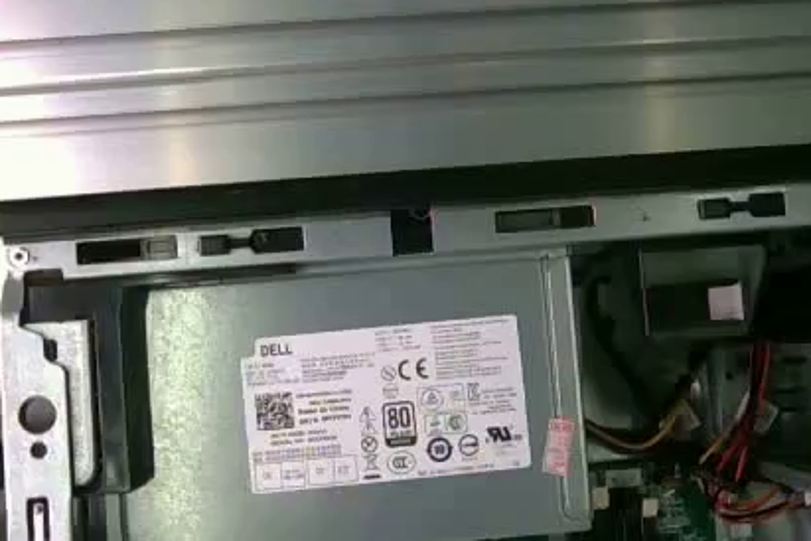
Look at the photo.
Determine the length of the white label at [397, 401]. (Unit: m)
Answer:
approx. 0.077 m
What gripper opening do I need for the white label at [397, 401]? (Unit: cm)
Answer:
approx. 4.2 cm
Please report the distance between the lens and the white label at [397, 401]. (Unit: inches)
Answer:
approx. 8.5 in
